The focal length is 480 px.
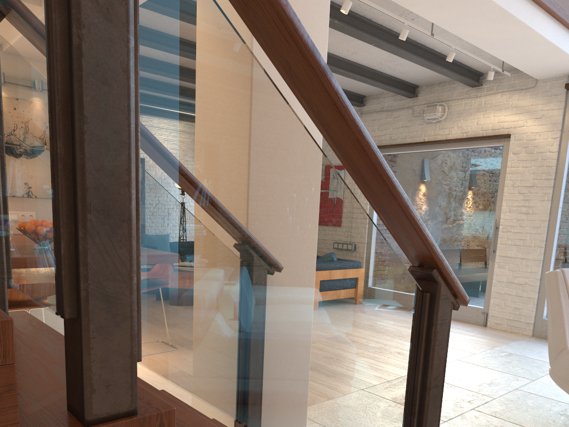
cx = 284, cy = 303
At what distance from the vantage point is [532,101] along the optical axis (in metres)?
5.43

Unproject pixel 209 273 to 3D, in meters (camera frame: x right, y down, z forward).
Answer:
(-0.14, -0.06, 0.92)

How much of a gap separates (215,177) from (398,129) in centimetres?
649

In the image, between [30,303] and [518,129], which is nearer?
[30,303]

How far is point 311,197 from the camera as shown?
1063 mm

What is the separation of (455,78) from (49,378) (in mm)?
5887

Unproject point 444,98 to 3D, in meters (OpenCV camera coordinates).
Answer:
(2.05, -2.63, 6.21)

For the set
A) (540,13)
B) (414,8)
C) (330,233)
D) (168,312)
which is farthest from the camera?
(540,13)

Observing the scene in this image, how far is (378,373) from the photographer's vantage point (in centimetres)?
134

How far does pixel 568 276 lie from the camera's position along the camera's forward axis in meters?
3.27

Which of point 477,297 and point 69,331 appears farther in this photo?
point 477,297

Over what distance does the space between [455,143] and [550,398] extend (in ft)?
12.3

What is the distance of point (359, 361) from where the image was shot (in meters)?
1.27

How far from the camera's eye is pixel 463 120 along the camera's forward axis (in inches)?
238

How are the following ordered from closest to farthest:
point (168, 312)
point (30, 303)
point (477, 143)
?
point (168, 312)
point (30, 303)
point (477, 143)

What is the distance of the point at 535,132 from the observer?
5425 millimetres

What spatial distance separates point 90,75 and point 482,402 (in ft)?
11.3

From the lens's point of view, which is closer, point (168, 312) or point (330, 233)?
point (168, 312)

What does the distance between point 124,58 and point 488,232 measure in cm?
601

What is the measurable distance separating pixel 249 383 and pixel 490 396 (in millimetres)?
3103

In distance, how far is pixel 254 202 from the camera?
96 cm

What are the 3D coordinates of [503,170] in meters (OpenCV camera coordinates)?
(2.61, -1.58, 5.76)

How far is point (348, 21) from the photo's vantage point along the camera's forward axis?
428 cm
